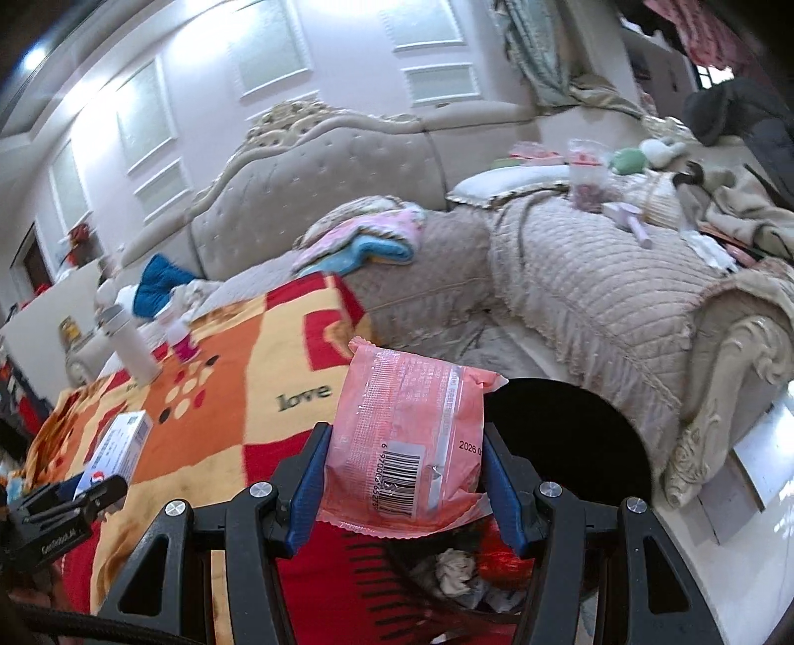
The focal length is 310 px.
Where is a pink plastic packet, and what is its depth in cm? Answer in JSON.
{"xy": [403, 458], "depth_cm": 9.5}
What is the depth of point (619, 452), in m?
0.190
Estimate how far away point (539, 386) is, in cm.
25.0
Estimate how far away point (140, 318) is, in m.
1.437
